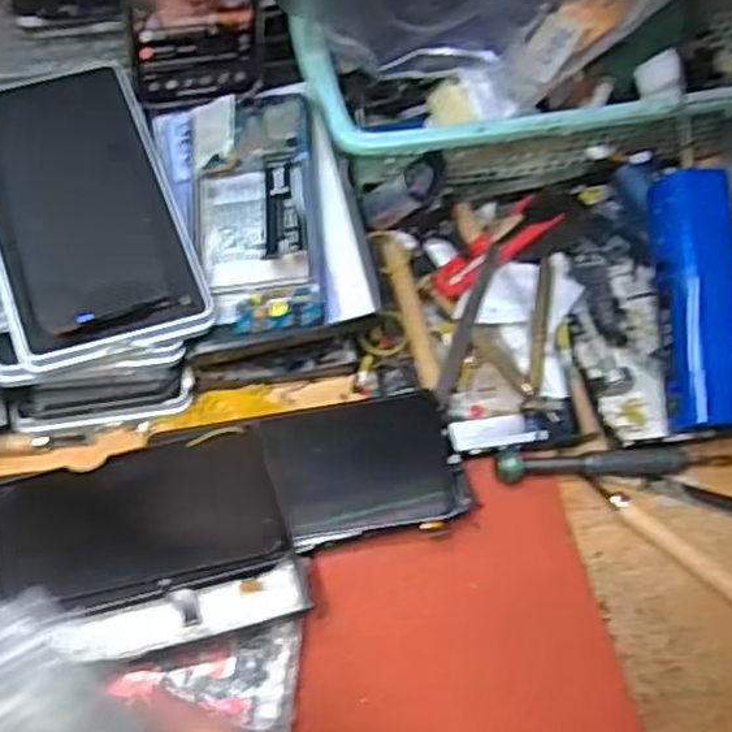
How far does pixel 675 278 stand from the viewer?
477 millimetres

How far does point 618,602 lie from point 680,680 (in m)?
0.044

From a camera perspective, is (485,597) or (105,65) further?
(105,65)

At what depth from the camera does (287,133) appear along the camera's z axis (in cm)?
49.8

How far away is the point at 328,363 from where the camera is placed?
0.488 meters

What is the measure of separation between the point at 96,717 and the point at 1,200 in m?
0.317

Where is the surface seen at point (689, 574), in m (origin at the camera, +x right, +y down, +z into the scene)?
(0.156, 0.105, 0.443)

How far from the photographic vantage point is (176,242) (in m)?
0.442

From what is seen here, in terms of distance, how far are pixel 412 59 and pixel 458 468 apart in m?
0.228

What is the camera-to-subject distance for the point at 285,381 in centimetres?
48.4

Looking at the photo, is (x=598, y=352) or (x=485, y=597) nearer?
(x=485, y=597)

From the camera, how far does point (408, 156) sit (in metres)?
0.499

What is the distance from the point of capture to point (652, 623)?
0.432 metres

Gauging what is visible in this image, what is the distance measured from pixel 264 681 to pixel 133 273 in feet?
0.735

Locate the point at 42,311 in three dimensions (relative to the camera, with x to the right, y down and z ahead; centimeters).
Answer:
(-16.6, -2.8, 41.3)

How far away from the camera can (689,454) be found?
474 millimetres

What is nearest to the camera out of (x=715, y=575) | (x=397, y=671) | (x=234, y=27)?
(x=397, y=671)

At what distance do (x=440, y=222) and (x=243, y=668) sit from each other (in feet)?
0.887

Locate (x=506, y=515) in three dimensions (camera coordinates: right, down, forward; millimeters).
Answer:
(70, 79, 449)

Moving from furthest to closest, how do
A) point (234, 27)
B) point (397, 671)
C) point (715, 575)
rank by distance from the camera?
point (234, 27) → point (715, 575) → point (397, 671)

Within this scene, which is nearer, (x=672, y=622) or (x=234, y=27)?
(x=672, y=622)

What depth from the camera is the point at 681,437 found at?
18.56 inches

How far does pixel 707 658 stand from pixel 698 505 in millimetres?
79
